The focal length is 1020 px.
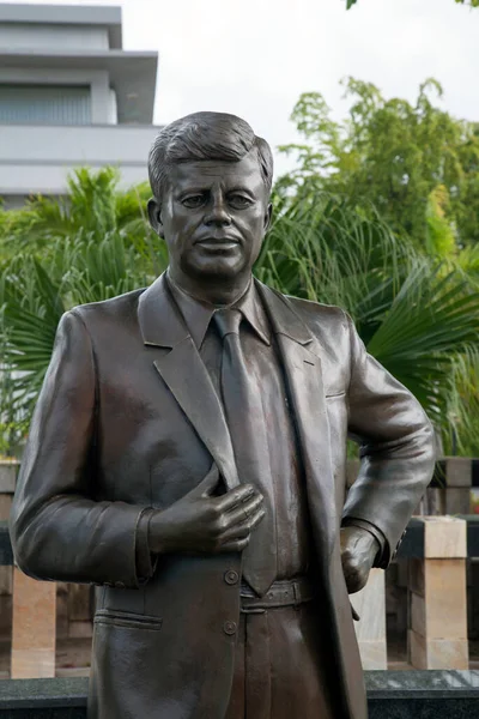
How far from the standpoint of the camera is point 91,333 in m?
2.28

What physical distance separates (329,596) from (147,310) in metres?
0.75

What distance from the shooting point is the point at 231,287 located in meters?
2.32

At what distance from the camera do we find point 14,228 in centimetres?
1730

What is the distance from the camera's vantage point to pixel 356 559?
2.32 metres

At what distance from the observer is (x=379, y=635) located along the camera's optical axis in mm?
5562

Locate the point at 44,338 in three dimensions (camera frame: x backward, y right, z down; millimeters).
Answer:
(-6426, -1222, -132)

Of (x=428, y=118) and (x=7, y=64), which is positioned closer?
(x=428, y=118)

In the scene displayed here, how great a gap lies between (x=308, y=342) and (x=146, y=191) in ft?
35.5

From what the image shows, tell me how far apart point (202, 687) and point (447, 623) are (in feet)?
13.4

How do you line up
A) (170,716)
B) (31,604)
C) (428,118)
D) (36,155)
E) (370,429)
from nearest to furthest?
(170,716) → (370,429) → (31,604) → (428,118) → (36,155)

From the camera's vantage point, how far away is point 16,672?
563 cm

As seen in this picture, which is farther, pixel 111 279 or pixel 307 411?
pixel 111 279

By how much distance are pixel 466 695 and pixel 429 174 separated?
1848 cm

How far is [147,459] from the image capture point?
218 centimetres

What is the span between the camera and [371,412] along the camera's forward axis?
8.25 ft

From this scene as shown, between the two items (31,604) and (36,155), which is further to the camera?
(36,155)

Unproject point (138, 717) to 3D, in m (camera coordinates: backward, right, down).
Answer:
(-2.11, -0.21, 0.74)

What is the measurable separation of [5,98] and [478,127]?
20.5 metres

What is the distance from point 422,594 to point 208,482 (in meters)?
4.11

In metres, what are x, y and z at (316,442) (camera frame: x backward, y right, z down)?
(-2.26, 0.17, 0.18)

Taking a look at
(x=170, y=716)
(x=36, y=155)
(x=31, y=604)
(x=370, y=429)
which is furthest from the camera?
(x=36, y=155)

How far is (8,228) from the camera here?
17.2 metres
